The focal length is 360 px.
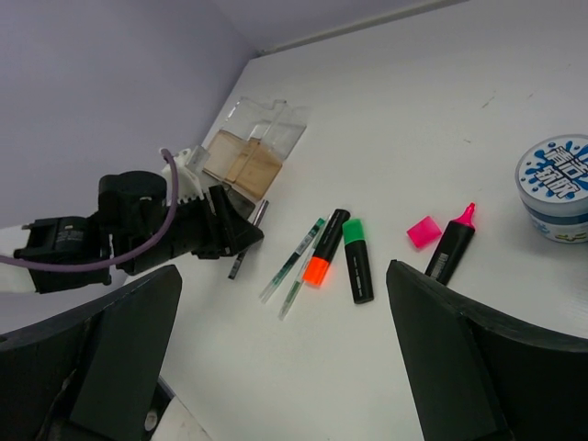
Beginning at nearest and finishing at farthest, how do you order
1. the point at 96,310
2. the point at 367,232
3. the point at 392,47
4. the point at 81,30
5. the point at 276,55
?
the point at 96,310 < the point at 367,232 < the point at 392,47 < the point at 81,30 < the point at 276,55

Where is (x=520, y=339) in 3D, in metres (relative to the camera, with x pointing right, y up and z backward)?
(0.043, -0.022, -0.069)

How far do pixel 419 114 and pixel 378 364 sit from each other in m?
0.32

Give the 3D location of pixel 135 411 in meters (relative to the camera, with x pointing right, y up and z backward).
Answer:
(-0.048, -0.056, -0.107)

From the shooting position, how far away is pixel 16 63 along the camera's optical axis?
64.4 cm

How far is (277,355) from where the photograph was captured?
0.45m

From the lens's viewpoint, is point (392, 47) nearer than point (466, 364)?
No

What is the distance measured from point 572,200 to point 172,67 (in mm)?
810

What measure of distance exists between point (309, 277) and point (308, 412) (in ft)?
0.50

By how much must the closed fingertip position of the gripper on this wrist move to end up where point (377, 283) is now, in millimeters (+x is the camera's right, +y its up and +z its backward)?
(97, -49, -259)

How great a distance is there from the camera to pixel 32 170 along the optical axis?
2.260 feet

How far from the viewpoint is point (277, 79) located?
78.2 centimetres

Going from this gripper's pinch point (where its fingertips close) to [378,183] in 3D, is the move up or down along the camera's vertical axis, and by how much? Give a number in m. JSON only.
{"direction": "up", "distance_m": 0.071}

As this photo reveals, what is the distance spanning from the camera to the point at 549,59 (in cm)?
39.1

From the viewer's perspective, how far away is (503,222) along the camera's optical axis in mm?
348

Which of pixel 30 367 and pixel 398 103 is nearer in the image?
pixel 30 367

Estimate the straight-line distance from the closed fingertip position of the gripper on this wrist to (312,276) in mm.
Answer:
311

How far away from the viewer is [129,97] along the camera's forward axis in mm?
772

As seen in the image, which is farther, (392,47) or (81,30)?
(81,30)

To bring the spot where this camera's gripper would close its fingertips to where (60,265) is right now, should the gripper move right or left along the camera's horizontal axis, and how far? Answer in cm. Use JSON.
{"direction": "left", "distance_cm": 23.6}

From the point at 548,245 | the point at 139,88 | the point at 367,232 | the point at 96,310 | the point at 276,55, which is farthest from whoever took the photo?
the point at 276,55

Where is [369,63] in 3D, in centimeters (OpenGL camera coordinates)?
(12.2, 26.2, -59.4)

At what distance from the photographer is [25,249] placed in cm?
37.2

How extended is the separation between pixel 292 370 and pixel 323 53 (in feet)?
1.89

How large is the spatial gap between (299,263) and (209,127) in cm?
54.4

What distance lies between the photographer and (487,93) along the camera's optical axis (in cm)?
42.4

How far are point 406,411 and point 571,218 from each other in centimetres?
21.5
